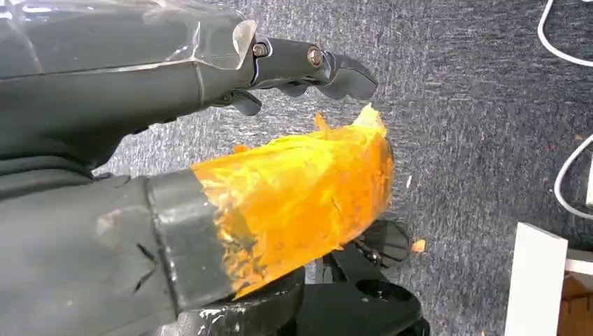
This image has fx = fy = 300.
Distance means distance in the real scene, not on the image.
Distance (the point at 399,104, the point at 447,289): 39.5 cm
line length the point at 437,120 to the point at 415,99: 6.4 cm
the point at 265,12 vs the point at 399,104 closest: The point at 399,104
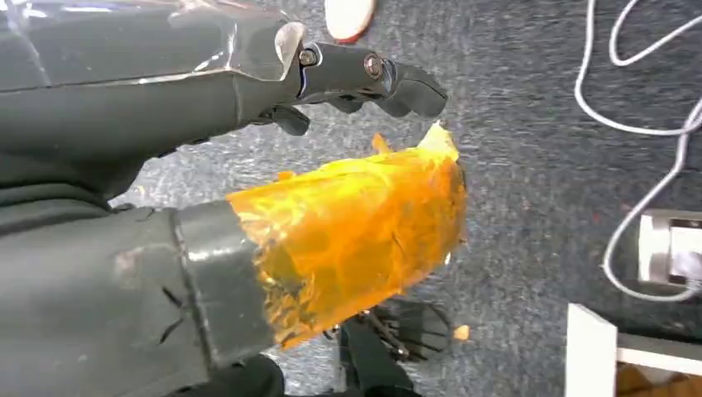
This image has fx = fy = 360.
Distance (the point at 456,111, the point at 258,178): 45.3 cm
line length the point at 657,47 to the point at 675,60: 3.4 cm
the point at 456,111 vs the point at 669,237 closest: The point at 669,237
